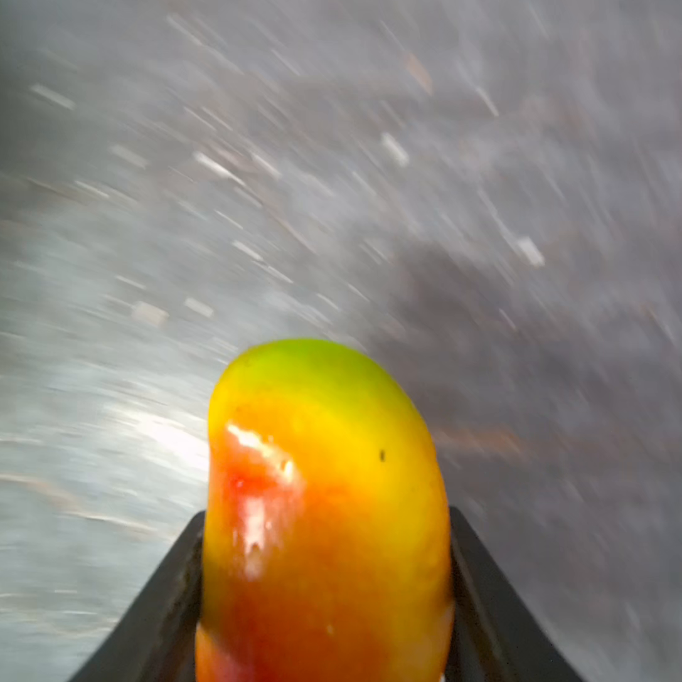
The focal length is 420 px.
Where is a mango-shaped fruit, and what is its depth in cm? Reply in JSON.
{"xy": [327, 610], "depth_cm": 6.5}
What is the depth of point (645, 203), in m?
0.13
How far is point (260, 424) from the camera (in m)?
0.07
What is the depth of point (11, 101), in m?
0.17
